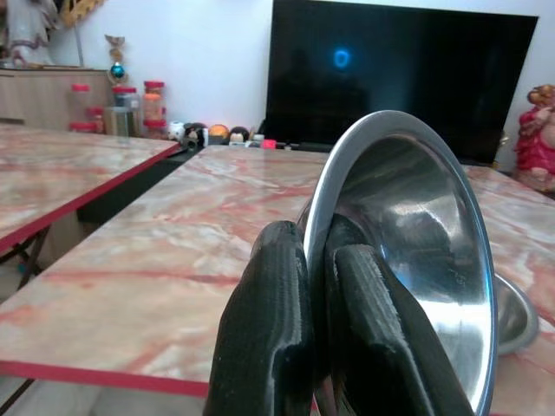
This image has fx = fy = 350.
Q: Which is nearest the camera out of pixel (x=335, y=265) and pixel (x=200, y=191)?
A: Pixel (x=335, y=265).
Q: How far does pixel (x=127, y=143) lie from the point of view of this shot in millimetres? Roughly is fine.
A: 1047 millimeters.
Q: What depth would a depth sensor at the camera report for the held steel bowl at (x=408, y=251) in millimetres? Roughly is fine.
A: 176 millimeters.
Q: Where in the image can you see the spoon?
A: I don't see any spoon in this image.
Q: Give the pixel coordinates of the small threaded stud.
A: I don't see any small threaded stud in this image.
